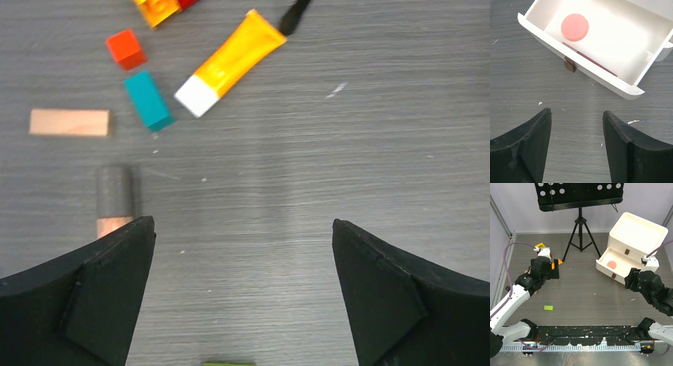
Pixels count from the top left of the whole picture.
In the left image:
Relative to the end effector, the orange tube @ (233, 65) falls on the left.
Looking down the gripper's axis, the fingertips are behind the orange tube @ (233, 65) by 209mm.
